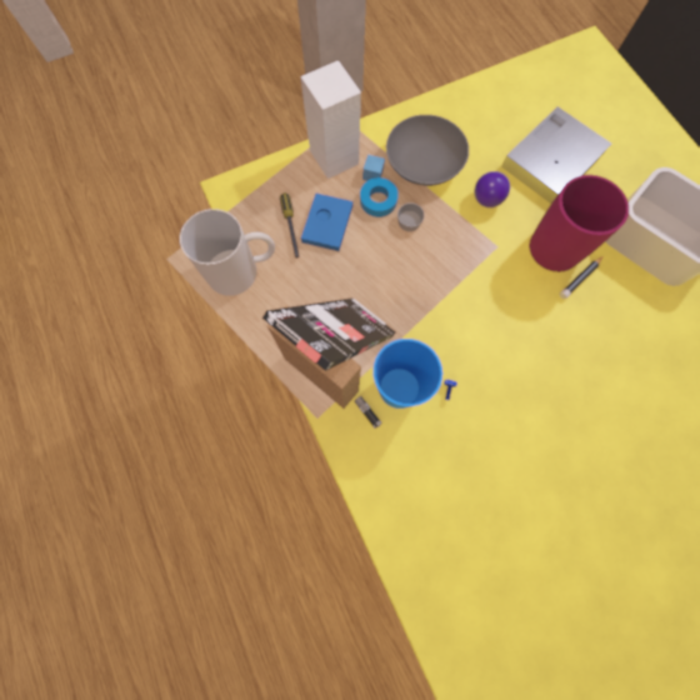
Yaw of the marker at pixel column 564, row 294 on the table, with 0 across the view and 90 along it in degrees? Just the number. 43
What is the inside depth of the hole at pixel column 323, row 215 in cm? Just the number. 0.6
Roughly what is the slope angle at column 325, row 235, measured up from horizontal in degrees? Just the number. 1
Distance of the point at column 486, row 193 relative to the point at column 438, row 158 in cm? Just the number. 12.5
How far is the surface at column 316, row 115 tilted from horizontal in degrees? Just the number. 90
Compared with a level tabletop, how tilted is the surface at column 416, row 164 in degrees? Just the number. 0
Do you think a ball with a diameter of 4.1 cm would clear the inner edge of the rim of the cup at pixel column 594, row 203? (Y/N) Y
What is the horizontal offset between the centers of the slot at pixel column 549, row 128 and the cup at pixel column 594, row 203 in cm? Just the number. 21.3
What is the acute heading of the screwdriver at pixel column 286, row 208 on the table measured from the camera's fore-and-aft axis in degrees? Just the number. 12
